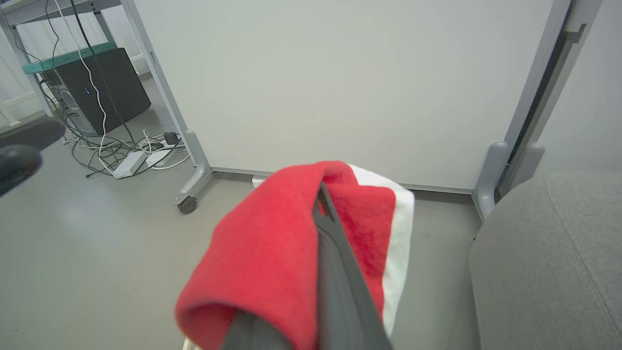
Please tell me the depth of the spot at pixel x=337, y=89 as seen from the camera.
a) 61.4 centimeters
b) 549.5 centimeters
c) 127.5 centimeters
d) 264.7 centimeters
a)
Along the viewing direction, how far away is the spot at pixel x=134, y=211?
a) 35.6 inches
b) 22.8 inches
a)
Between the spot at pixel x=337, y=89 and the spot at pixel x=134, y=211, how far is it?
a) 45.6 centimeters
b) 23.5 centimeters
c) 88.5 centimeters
c)
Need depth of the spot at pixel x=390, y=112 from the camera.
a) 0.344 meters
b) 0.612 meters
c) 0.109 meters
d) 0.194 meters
b)
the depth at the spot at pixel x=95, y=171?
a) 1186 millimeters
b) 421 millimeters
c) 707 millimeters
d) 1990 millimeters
a)
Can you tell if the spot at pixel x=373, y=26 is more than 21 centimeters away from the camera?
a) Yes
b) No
a)
